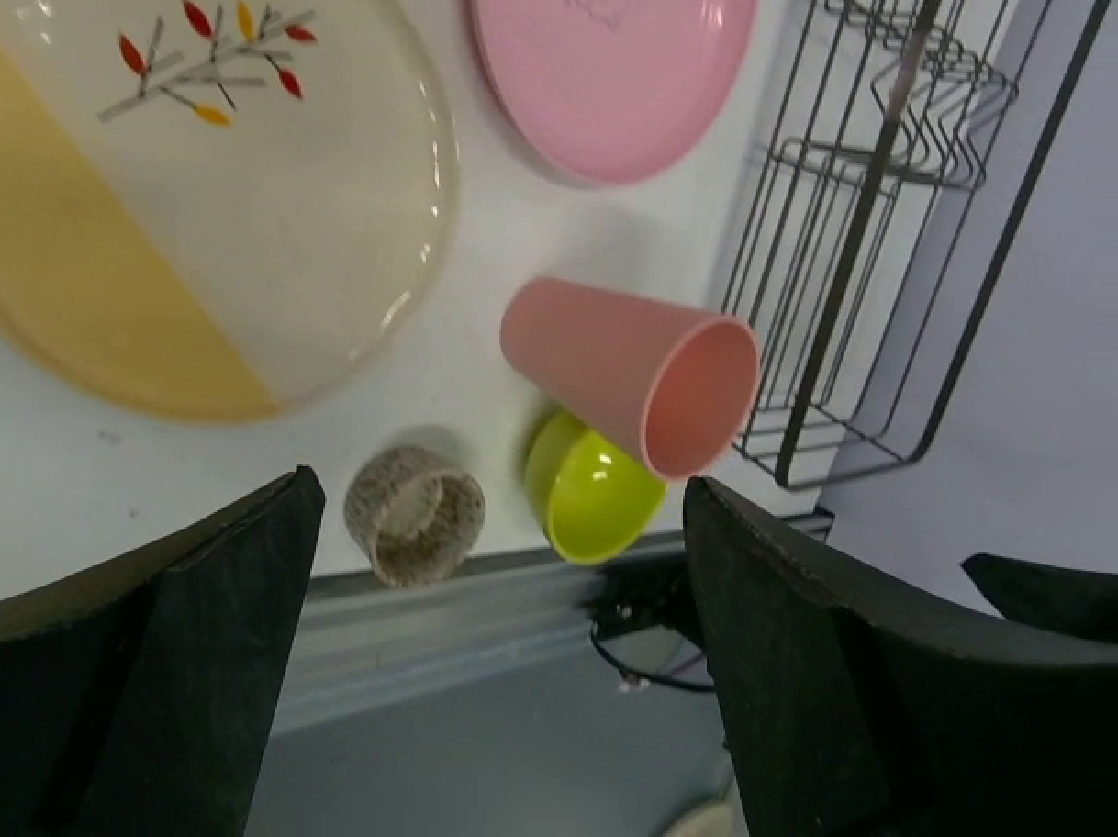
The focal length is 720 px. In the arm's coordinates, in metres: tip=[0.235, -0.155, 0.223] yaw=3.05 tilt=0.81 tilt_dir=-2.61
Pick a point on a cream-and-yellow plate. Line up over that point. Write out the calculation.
Cream-and-yellow plate: at (202, 147)
Spot straight below the gripper: (190, 273)
Offset right in the image ~ 0.014 m
Offset up in the image ~ 0.048 m
Image right, in the arm's axes = (cos(yaw), sin(yaw)) = (cos(3.05), sin(3.05)) = (-0.996, 0.091)
Image up, in the arm's axes = (-sin(yaw), cos(yaw)) = (-0.091, -0.996)
Move = offset right * image right + offset up * image up = 0.014 * (-0.996, 0.091) + 0.048 * (-0.091, -0.996) = (-0.018, -0.047) m
Target = tip + move = (0.235, -0.155) + (-0.018, -0.047) = (0.217, -0.202) m
Length of the move = sqrt((-0.018)**2 + (-0.047)**2) = 0.050 m
Lined up to begin with (within 0.02 m)? 0.050 >= 0.02, so no
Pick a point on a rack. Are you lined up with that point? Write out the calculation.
Rack: at (900, 83)
Spot straight below the gripper: (190, 273)
Offset right in the image ~ 0.358 m
Offset up in the image ~ 0.071 m
Image right, in the arm's axes = (cos(yaw), sin(yaw)) = (cos(3.05), sin(3.05)) = (-0.996, 0.091)
Image up, in the arm's axes = (-sin(yaw), cos(yaw)) = (-0.091, -0.996)
Move = offset right * image right + offset up * image up = 0.358 * (-0.996, 0.091) + 0.071 * (-0.091, -0.996) = (-0.363, -0.038) m
Target = tip + move = (0.235, -0.155) + (-0.363, -0.038) = (-0.128, -0.193) m
Length of the move = sqrt((-0.363)**2 + (-0.038)**2) = 0.365 m
Lined up (within 0.02 m)? 0.365 >= 0.02, so no
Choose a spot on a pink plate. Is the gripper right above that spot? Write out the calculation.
Pink plate: at (610, 52)
Spot straight below the gripper: (190, 273)
Offset right in the image ~ 0.235 m
Offset up in the image ~ 0.085 m
Image right, in the arm's axes = (cos(yaw), sin(yaw)) = (cos(3.05), sin(3.05)) = (-0.996, 0.091)
Image up, in the arm's axes = (-sin(yaw), cos(yaw)) = (-0.091, -0.996)
Move = offset right * image right + offset up * image up = 0.235 * (-0.996, 0.091) + 0.085 * (-0.091, -0.996) = (-0.242, -0.063) m
Target = tip + move = (0.235, -0.155) + (-0.242, -0.063) = (-0.007, -0.218) m
Length of the move = sqrt((-0.242)**2 + (-0.063)**2) = 0.250 m
Lined up (within 0.02 m)? 0.250 >= 0.02, so no
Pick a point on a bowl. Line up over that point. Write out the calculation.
Bowl: at (593, 498)
Spot straight below the gripper: (190, 273)
Offset right in the image ~ 0.223 m
Offset up in the image ~ -0.190 m
Image right, in the arm's axes = (cos(yaw), sin(yaw)) = (cos(3.05), sin(3.05)) = (-0.996, 0.091)
Image up, in the arm's axes = (-sin(yaw), cos(yaw)) = (-0.091, -0.996)
Move = offset right * image right + offset up * image up = 0.223 * (-0.996, 0.091) + (-0.190) * (-0.091, -0.996) = (-0.205, 0.210) m
Target = tip + move = (0.235, -0.155) + (-0.205, 0.210) = (0.030, 0.055) m
Length of the move = sqrt((-0.205)**2 + 0.210**2) = 0.293 m
Lined up to begin with (within 0.02 m)? 0.293 >= 0.02, so no
